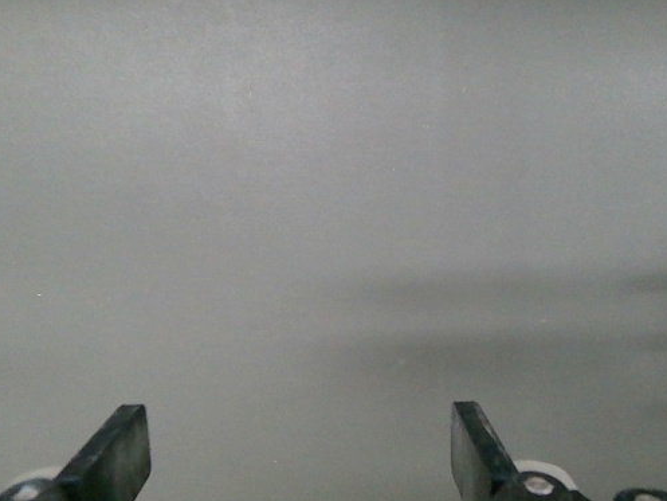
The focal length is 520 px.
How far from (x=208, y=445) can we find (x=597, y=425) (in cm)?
43.6

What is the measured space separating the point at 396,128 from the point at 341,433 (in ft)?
1.108

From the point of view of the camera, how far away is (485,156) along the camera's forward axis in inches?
20.70

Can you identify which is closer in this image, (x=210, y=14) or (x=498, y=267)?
(x=210, y=14)

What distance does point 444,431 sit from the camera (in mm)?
582

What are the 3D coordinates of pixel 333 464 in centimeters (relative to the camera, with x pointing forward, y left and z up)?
(59.2, 0.0, -24.2)

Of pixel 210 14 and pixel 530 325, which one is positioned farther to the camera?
pixel 530 325

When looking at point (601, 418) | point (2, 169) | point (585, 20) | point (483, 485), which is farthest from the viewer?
point (601, 418)

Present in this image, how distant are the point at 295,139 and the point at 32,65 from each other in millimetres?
276

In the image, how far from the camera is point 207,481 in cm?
60.0

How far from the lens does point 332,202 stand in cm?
53.8

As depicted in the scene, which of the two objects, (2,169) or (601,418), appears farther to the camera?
(601,418)

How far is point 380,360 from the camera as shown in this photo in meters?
0.568

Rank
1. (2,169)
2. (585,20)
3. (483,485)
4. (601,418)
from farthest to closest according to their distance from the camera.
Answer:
(601,418) → (2,169) → (585,20) → (483,485)

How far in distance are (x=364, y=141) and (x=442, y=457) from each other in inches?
14.19

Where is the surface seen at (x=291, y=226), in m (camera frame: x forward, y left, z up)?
(0.543, 0.043, 0.025)

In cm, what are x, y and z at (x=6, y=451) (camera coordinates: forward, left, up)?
(59.9, 37.7, -23.2)

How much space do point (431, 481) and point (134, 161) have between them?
1.570 feet

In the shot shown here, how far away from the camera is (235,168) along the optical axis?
1.750ft

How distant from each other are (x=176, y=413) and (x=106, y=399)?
0.262 ft

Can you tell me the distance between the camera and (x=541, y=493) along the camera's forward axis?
0.102 m

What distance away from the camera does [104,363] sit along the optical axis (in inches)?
22.69

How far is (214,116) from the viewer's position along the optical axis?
52.4 centimetres
